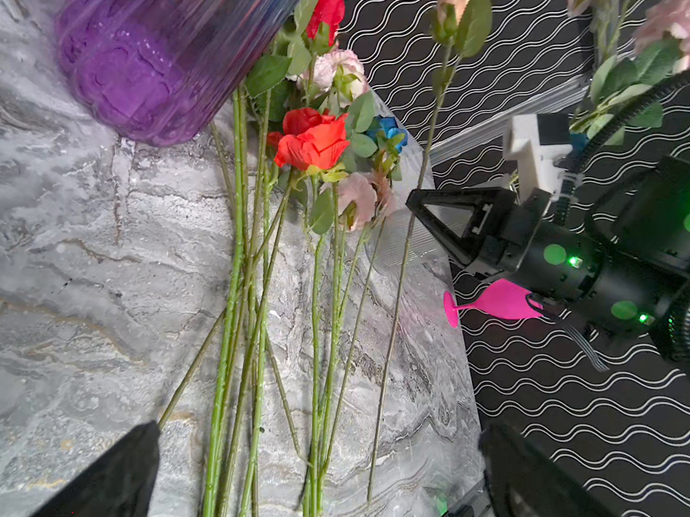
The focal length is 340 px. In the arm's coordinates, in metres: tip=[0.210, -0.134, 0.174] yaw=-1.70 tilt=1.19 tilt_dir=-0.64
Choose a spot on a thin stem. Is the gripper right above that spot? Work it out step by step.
Thin stem: pixel (202, 351)
Spot straight below the gripper: (87, 448)
Gap right in the picture ≈ 0.052 m
Gap up in the picture ≈ 0.056 m
Picture right, in the arm's axes = (cos(yaw), sin(yaw)) = (cos(-1.70), sin(-1.70)) = (-0.129, -0.992)
Picture up, in the arm's axes = (-sin(yaw), cos(yaw)) = (0.992, -0.129)
Move = gap right × picture right + gap up × picture up = 0.052 × (-0.129, -0.992) + 0.056 × (0.992, -0.129) = (0.049, -0.059) m
Target = tip + move = (0.210, -0.134) + (0.049, -0.059) = (0.259, -0.193) m
Distance to move = √(0.049² + (-0.059)²) = 0.077 m
Lined up (within 0.02 m)? 0.077 ≥ 0.02, so no
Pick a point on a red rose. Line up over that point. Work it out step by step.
Red rose: pixel (329, 9)
Spot straight below the gripper: (87, 448)
Gap right in the picture ≈ 0.080 m
Gap up in the picture ≈ 0.374 m
Picture right, in the arm's axes = (cos(yaw), sin(yaw)) = (cos(-1.70), sin(-1.70)) = (-0.129, -0.992)
Picture up, in the arm's axes = (-sin(yaw), cos(yaw)) = (0.992, -0.129)
Move = gap right × picture right + gap up × picture up = 0.080 × (-0.129, -0.992) + 0.374 × (0.992, -0.129) = (0.361, -0.128) m
Target = tip + move = (0.210, -0.134) + (0.361, -0.128) = (0.571, -0.262) m
Distance to move = √(0.361² + (-0.128)²) = 0.383 m
Lined up to begin with (within 0.02 m)? 0.383 ≥ 0.02, so no
